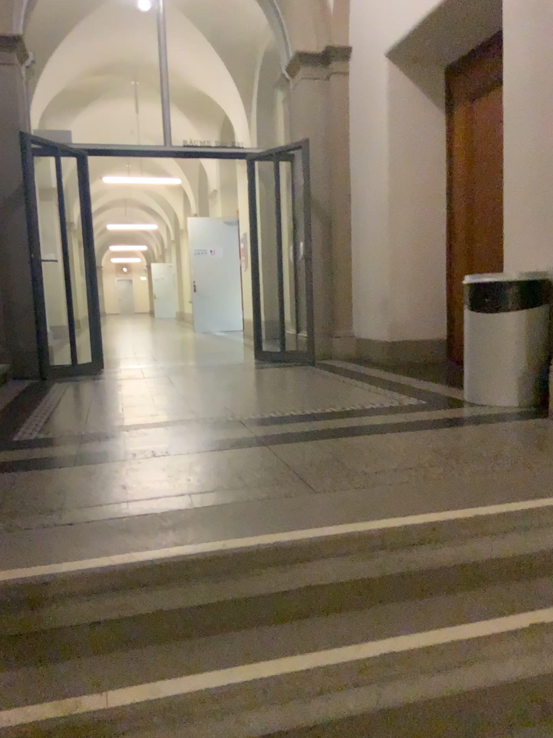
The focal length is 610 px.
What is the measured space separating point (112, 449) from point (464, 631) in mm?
1684

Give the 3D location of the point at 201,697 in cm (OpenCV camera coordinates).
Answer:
(-15, 70, 126)

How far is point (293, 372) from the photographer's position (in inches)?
189

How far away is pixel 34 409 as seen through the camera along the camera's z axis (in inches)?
146

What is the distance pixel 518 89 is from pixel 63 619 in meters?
3.50

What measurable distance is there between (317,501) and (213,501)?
0.32m

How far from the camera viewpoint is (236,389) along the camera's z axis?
409cm

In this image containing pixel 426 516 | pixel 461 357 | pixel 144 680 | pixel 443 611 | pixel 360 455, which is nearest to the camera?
pixel 144 680

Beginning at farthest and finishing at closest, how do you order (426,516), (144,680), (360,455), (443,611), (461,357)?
(461,357), (360,455), (426,516), (443,611), (144,680)

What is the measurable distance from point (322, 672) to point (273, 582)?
0.32 meters

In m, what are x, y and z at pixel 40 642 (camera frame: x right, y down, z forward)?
(-0.55, 0.66, 1.42)

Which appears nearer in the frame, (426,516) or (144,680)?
(144,680)

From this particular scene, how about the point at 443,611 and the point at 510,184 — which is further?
the point at 510,184

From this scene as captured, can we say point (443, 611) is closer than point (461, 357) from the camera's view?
Yes

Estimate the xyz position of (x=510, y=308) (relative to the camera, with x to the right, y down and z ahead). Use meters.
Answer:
(1.26, -0.28, 3.26)

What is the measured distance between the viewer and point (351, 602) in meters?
1.59

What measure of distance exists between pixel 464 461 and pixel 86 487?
53.7 inches

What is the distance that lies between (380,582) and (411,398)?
1965 millimetres

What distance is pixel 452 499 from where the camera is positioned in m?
1.86

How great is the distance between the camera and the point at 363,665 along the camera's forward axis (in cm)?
139

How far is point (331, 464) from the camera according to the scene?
2.29 m

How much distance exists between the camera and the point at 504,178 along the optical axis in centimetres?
365

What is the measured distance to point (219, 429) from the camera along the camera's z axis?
2.94m
